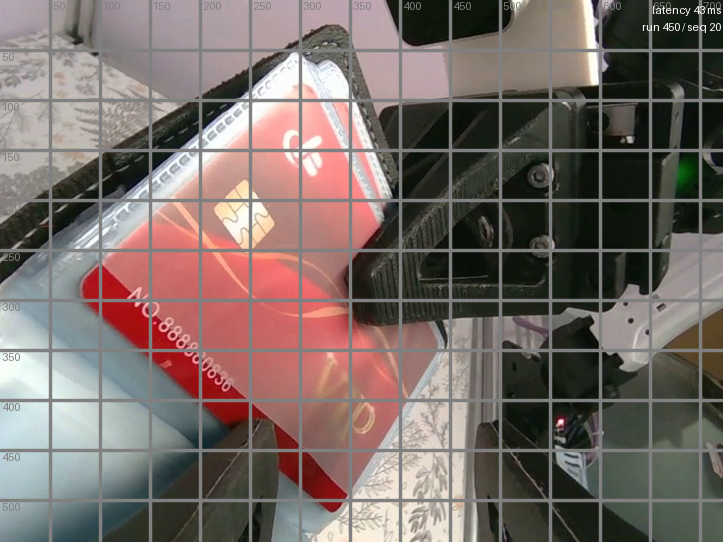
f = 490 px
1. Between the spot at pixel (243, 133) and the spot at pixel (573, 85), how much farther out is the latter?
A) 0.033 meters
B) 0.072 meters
B) 0.072 meters
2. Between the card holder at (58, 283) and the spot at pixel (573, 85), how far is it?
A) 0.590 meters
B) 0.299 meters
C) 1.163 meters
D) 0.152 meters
D) 0.152 meters
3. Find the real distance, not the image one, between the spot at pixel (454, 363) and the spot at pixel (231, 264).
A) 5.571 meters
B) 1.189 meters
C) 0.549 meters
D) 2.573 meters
C) 0.549 meters
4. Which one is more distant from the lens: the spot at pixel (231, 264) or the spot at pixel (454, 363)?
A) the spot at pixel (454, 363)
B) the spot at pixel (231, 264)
A) the spot at pixel (454, 363)
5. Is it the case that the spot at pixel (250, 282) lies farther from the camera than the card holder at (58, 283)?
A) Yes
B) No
A) Yes
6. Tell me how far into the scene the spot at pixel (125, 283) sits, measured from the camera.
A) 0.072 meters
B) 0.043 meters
A) 0.072 meters
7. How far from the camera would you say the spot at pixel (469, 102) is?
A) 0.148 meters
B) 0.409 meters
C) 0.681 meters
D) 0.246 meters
A) 0.148 meters
